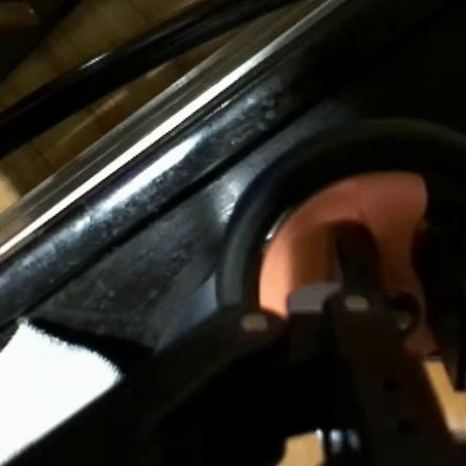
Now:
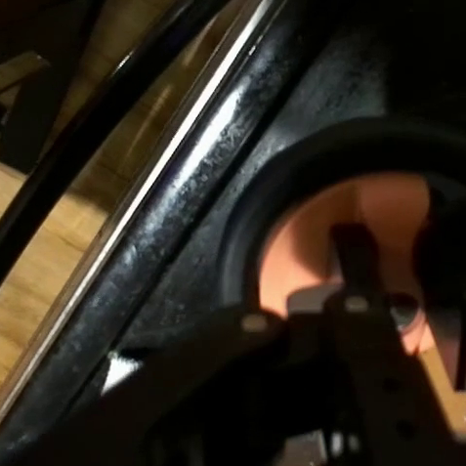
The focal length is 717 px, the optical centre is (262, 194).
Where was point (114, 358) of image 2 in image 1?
[24, 324]
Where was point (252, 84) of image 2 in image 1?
[263, 99]
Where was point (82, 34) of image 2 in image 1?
[59, 12]
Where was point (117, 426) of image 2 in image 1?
on the gripper
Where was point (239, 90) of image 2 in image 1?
[248, 101]
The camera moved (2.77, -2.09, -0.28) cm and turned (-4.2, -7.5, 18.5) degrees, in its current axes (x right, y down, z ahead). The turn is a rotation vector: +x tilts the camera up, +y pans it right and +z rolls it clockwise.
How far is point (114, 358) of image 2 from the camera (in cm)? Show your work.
In image 1: (24, 324)
Lens distortion: small
With the camera's turn undone = (24, 324) rotated by (4.2, 7.5, -18.5) degrees = (168, 319)
Disparity in x = 168 - 114 = 54 px
Pixels from centre = 168 - 262 = -94 px
Depth = (focal length * move right - pixels from centre * move ahead) / disparity = (717 * 2.77 - (-94) * (-0.28)) / 54 = (1986.09 - 26.32) / 54 = 1959.77 / 54 = 36.3 cm
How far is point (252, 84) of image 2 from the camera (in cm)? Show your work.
In image 1: (263, 99)
Lens distortion: small
With the camera's turn undone = (263, 99) rotated by (4.2, 7.5, -18.5) degrees = (317, 35)
Disparity in x = 317 - 252 = 65 px
Pixels from centre = 317 - 262 = 55 px
Depth = (focal length * move right - pixels from centre * move ahead) / disparity = (717 * 2.77 - 55 * (-0.28)) / 65 = (1986.09 - (-15.4)) / 65 = 2001.49 / 65 = 30.8 cm
